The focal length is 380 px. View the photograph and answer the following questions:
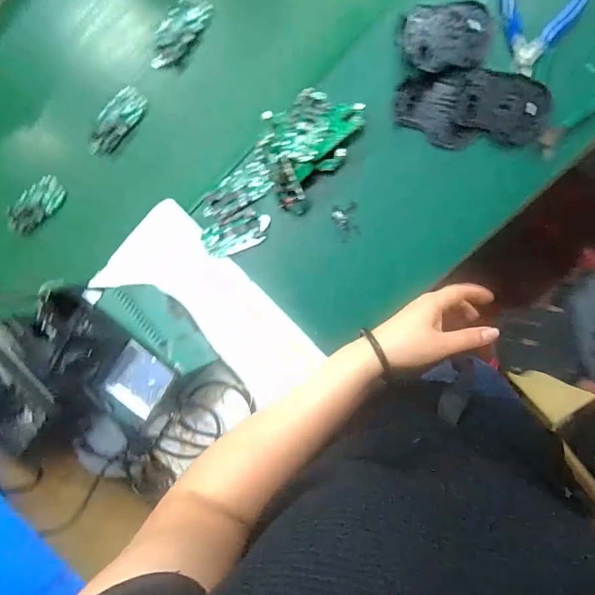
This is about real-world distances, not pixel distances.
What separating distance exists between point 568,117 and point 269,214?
15.38 inches

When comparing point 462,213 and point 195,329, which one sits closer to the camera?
point 462,213

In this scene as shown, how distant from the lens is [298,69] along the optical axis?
0.55m

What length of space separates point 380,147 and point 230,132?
225mm

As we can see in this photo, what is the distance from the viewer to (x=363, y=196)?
50.8 cm

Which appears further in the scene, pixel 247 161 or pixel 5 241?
pixel 5 241

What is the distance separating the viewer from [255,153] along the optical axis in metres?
0.52

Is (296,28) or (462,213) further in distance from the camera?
(296,28)

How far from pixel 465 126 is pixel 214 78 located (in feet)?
1.15

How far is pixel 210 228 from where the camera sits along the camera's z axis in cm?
54.3

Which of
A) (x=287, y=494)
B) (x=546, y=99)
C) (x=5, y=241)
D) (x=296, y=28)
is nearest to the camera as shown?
(x=287, y=494)

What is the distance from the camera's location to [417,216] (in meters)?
0.50

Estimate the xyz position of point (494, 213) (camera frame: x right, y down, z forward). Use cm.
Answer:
(25.4, -10.7, 47.6)

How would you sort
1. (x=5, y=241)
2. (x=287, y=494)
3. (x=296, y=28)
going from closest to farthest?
(x=287, y=494)
(x=296, y=28)
(x=5, y=241)

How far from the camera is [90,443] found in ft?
1.86

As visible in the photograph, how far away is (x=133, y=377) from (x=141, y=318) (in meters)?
0.07

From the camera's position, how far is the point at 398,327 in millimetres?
350

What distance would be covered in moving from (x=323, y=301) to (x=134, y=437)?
342 millimetres

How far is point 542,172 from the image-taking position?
0.46 metres

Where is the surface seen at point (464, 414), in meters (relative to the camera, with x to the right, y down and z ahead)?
(0.167, 0.117, 0.360)

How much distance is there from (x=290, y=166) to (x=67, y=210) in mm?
343

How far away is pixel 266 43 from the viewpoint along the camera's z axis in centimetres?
55.3

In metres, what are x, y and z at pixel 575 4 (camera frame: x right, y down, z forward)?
(0.339, -0.354, 0.457)
